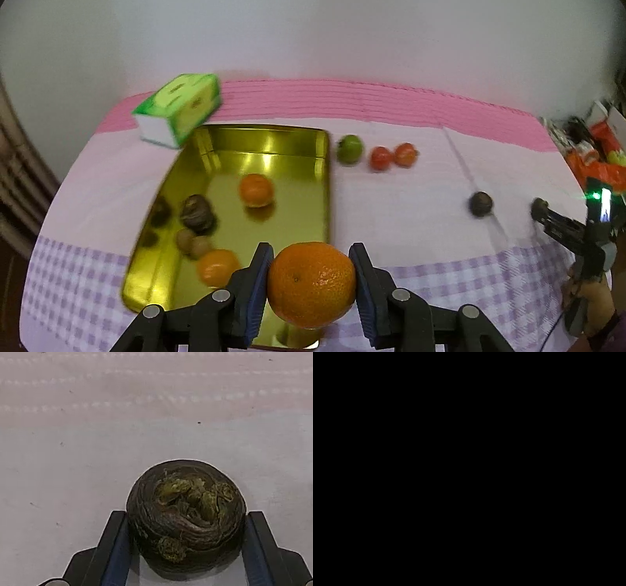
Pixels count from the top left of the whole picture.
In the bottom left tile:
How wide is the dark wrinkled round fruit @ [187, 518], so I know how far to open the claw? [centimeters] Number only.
3.7
